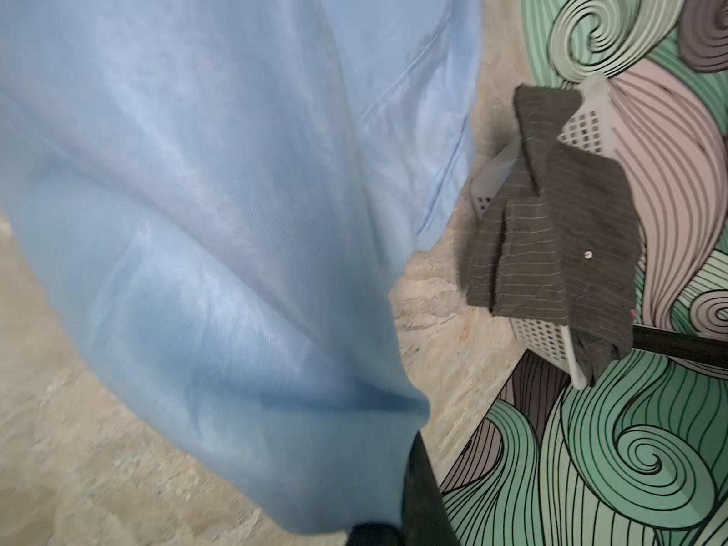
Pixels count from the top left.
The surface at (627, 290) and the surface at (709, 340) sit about 0.160 m from each other.
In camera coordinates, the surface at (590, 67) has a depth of 0.420 m.
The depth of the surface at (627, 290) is 0.454 m.
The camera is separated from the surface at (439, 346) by 0.374 m.
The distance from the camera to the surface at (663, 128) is 0.388 m.
